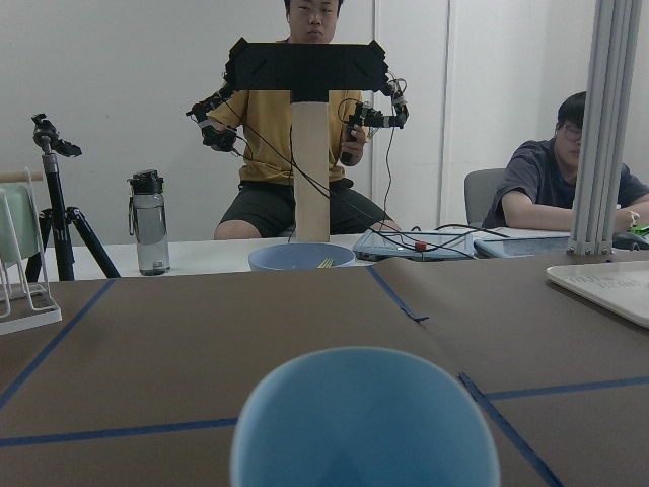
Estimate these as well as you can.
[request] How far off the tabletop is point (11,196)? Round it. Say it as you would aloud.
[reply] fifteen centimetres
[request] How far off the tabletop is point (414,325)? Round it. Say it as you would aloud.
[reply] zero centimetres
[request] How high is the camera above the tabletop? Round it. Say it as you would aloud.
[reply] twenty-three centimetres
